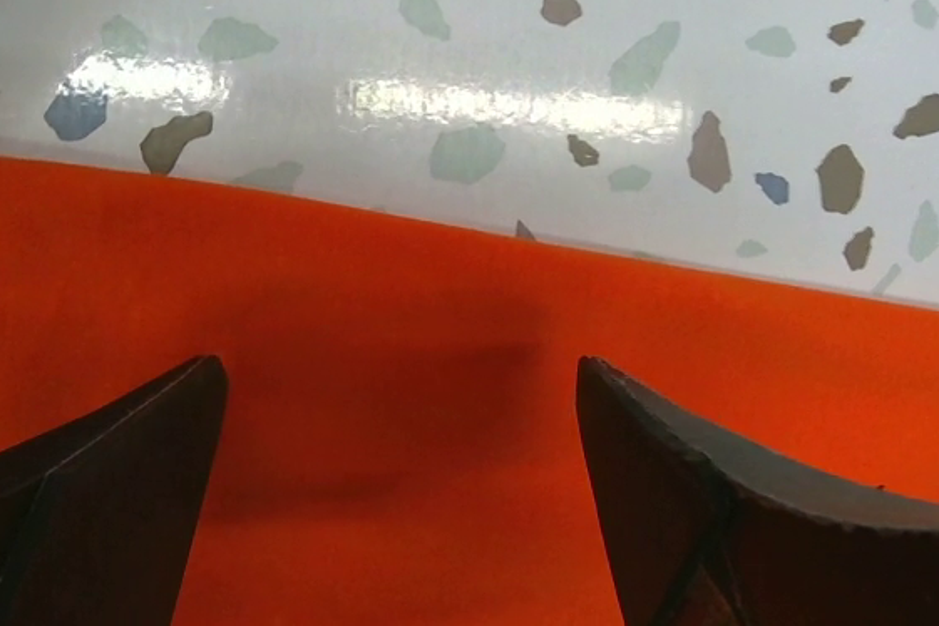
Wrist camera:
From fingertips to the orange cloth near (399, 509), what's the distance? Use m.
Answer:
0.038 m
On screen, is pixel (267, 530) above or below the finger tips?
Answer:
below
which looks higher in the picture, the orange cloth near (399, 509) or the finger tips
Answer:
the finger tips
